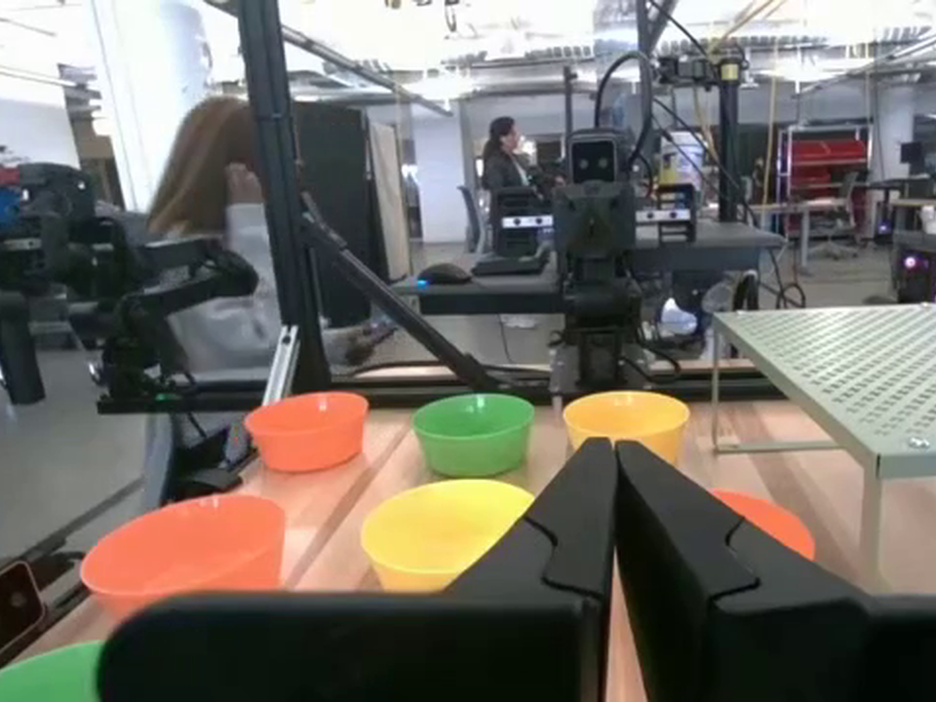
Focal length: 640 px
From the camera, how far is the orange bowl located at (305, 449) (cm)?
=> 59.6 cm from the camera.
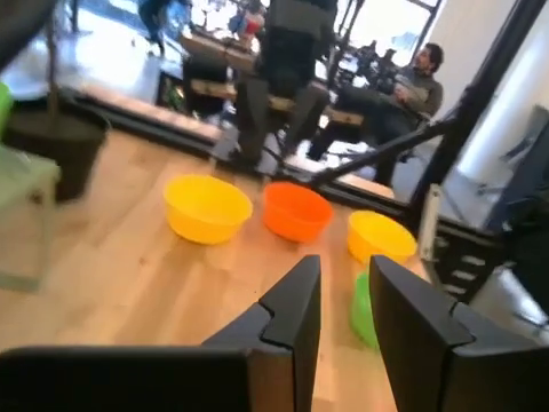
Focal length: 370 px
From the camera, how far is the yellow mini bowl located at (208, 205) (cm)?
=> 55.7 cm from the camera.
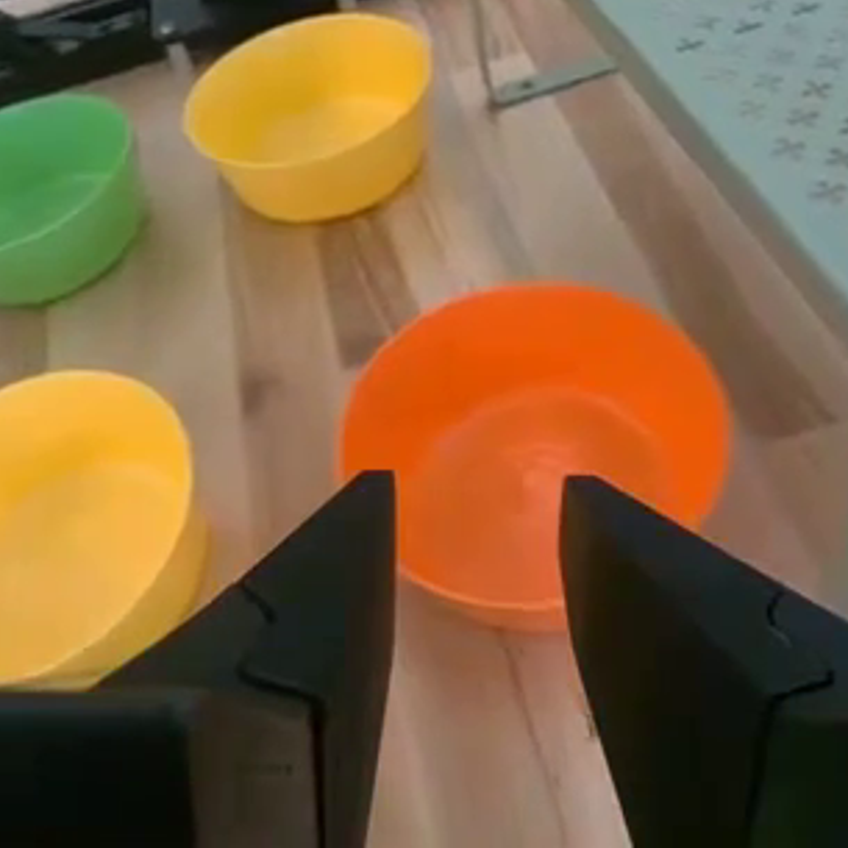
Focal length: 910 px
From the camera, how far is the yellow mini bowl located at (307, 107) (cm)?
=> 47.6 cm from the camera.
